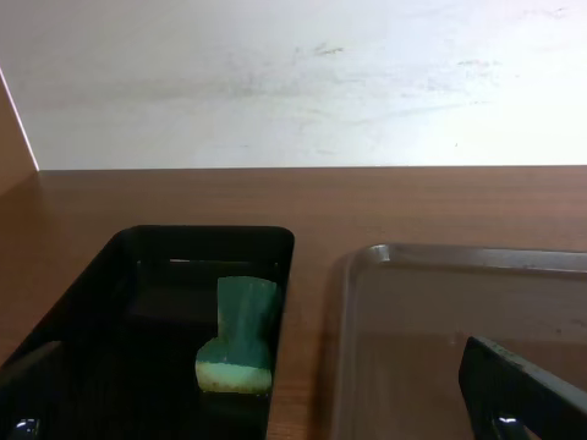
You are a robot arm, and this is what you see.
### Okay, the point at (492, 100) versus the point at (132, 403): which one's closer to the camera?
the point at (132, 403)

